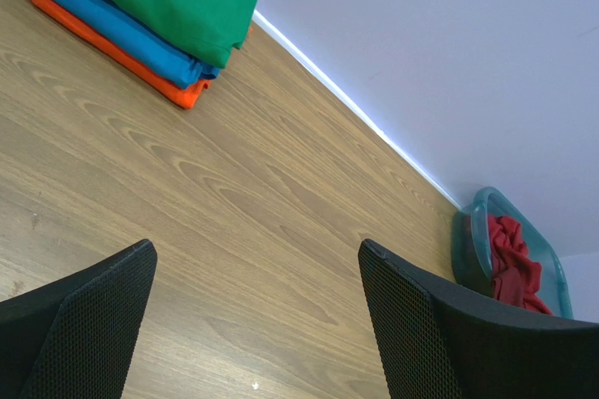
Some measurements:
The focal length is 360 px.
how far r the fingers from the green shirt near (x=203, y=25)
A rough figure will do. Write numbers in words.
Thirty-one centimetres.

